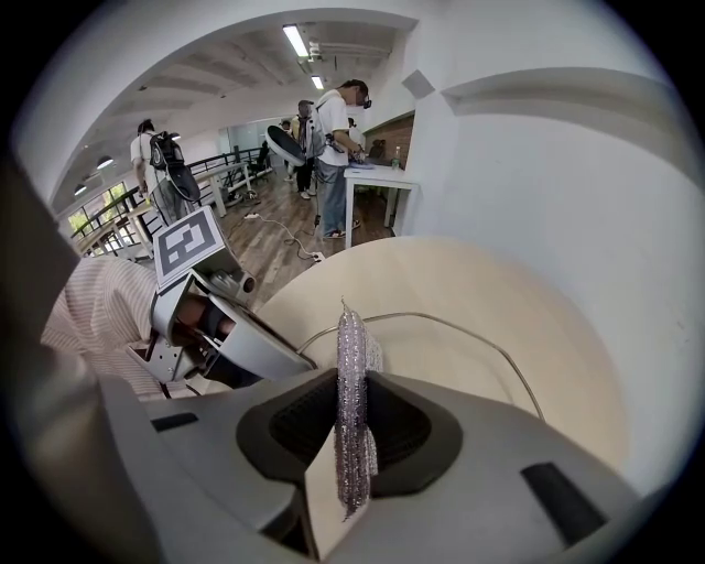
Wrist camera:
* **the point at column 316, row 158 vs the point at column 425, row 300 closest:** The point at column 425, row 300.
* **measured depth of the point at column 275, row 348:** 124 millimetres.
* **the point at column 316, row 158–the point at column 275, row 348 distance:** 1534 millimetres.
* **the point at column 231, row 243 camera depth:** 1621 millimetres.
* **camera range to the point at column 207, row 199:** 2369 millimetres.
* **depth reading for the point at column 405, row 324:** 257 millimetres.
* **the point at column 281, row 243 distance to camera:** 1625 millimetres.
